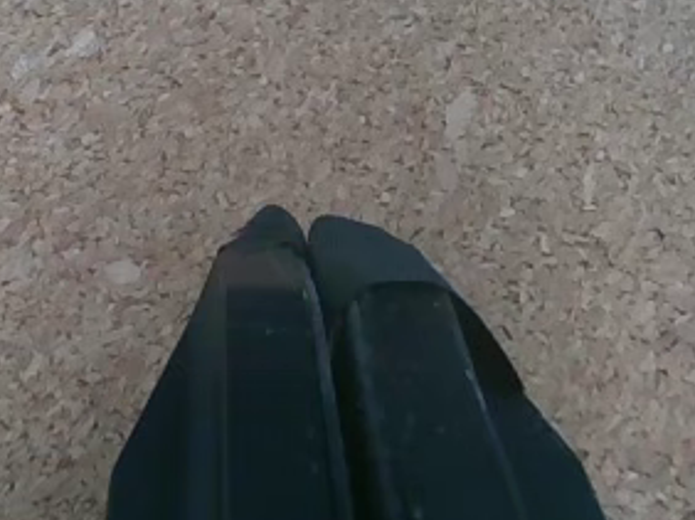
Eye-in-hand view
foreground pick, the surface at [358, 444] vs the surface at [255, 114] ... the surface at [358, 444]
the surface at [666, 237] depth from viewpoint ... 11.8 cm
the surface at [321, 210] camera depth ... 11.5 cm
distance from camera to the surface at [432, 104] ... 12.6 cm
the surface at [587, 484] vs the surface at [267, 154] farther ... the surface at [267, 154]
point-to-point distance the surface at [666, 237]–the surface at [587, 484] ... 5.4 cm
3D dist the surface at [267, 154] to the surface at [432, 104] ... 2.3 cm
